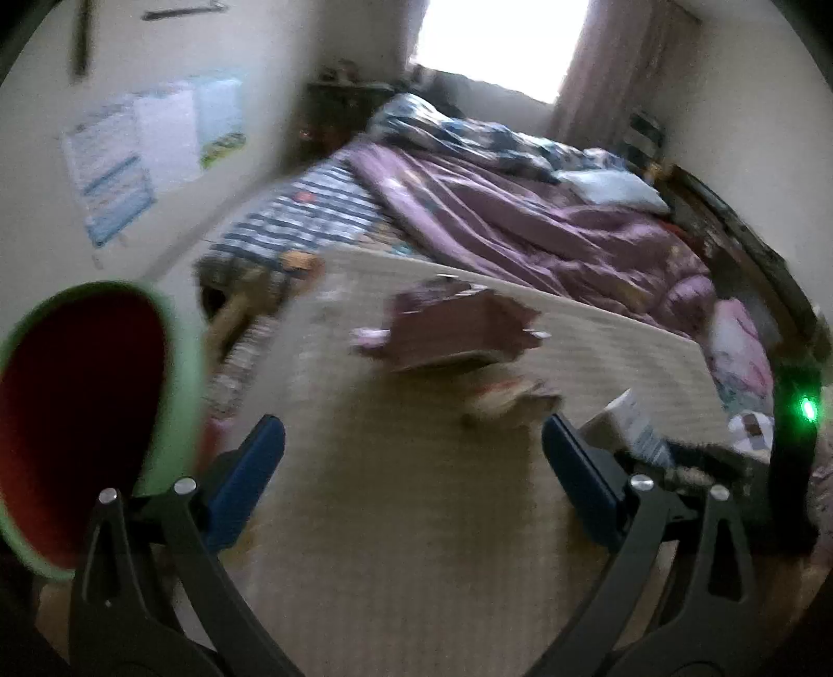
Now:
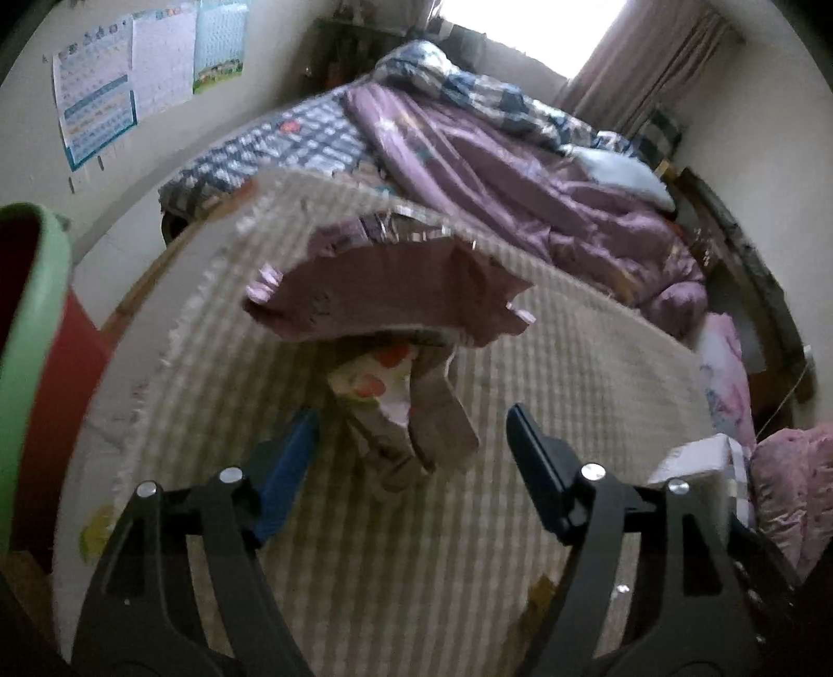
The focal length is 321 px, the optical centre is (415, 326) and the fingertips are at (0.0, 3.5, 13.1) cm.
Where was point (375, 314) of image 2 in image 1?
[443, 348]
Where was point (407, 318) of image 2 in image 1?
[463, 348]
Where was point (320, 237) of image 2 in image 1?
[399, 302]
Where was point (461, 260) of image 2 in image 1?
[493, 304]
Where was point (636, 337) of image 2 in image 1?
[636, 337]
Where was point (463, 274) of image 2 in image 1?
[496, 313]
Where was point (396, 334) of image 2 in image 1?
[458, 358]
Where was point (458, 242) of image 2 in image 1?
[489, 292]
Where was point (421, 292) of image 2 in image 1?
[471, 329]
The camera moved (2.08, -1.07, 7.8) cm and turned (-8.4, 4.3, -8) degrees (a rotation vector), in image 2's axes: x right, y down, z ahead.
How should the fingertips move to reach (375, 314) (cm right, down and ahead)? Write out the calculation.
In image 1: (443, 348)
Lens distortion: small
Without the rotation = (443, 348) rotated by (8.4, -4.3, 8) degrees = (419, 303)
Shift in x = 419 - 375 = 44 px
Pixels from centre = 419 - 415 = 4 px
Depth = (focal length · move right - pixels from centre · move ahead) / shift = (321 · 2.08 - 4 · 7.8) / 44 = (667.68 - 31.2) / 44 = 636.48 / 44 = 14.5 cm
Right of the camera = (x - centre x) · depth / focal length = (375 - 415) · 14.5 / 321 = -1.8 cm
Down from the camera = (y - centre y) · depth / focal length = (314 - 326) · 14.5 / 321 = -0.5 cm
From the fingertips = (right, down, depth) - fingertips = (-1.8, -0.5, 14.5) - (0.0, 3.5, 13.1) = (-1.8, -4.0, 1.4) cm
Would the fingertips close on that exact spot? no
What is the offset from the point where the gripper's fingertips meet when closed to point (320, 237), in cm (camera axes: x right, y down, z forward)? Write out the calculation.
In image 1: (399, 302)
Lens distortion: too large to triangulate
Estimated depth ≈ 14.3 cm
Right of the camera ≈ -4.5 cm
Down from the camera ≈ -4.2 cm
From the fingertips = (right, down, depth) - fingertips = (-4.5, -4.2, 14.3) - (0.0, 3.5, 13.1) = (-4.5, -7.7, 1.2) cm
Would the fingertips close on that exact spot? no
